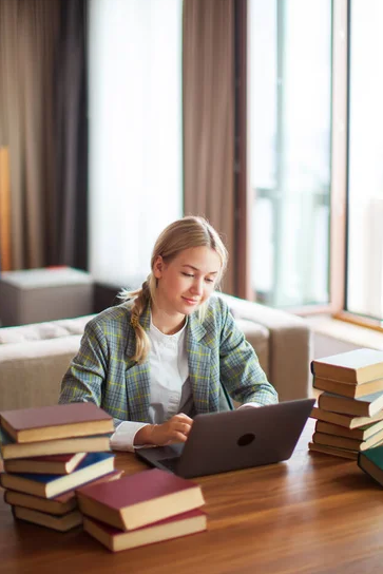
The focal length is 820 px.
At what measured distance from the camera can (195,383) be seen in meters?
2.07

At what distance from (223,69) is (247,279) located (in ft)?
3.88

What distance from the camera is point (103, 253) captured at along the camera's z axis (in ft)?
20.5

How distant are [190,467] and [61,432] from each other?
0.32 m

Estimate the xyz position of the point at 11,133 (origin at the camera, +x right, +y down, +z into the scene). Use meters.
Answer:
(-1.44, -1.22, 6.48)

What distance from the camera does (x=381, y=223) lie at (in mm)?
4516

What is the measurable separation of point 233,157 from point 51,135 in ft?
8.27

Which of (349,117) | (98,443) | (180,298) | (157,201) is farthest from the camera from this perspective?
(157,201)

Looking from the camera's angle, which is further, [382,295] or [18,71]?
[18,71]

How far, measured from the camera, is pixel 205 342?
6.87 ft

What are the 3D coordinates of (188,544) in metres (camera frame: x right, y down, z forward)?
(-0.01, 0.42, 1.33)

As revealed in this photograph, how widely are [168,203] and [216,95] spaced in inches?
39.6

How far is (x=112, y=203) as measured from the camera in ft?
20.1

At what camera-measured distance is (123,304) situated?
6.77ft

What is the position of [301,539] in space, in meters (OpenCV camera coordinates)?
(0.18, 0.42, 1.36)

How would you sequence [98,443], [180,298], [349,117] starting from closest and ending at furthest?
[98,443] → [180,298] → [349,117]

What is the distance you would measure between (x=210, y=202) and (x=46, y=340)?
7.05 ft

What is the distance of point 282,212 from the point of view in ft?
15.8

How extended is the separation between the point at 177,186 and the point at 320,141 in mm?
1071

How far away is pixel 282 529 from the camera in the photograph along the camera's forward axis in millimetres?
1396

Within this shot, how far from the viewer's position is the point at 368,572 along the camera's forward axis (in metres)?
1.26

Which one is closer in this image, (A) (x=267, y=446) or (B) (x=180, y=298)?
(A) (x=267, y=446)

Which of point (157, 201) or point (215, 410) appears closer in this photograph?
point (215, 410)
